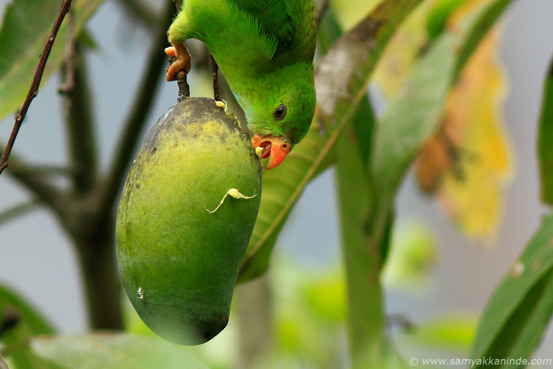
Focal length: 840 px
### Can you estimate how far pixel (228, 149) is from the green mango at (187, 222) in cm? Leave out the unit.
2.7

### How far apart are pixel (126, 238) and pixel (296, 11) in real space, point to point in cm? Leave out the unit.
11.8

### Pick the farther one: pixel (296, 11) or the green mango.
pixel (296, 11)

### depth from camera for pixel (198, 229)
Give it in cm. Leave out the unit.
25.9

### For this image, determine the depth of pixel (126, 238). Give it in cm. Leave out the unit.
26.1

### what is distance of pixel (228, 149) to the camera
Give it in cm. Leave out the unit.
26.6

